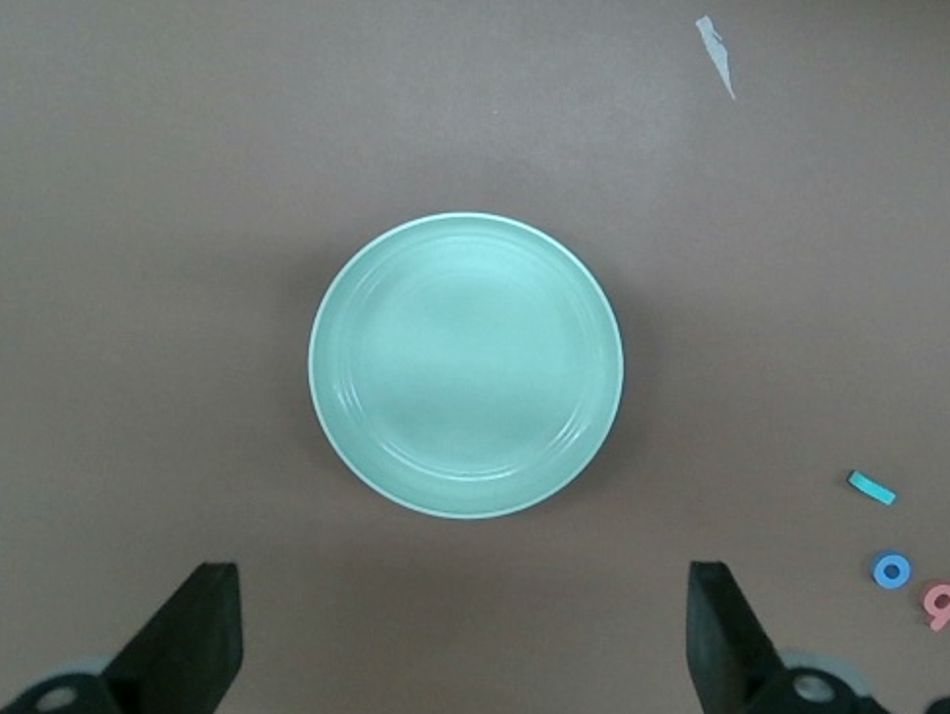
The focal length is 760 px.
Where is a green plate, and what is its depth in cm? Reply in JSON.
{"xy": [466, 343], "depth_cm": 49.7}
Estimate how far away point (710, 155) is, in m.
0.483
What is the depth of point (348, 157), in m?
0.485
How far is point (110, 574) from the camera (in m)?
0.528
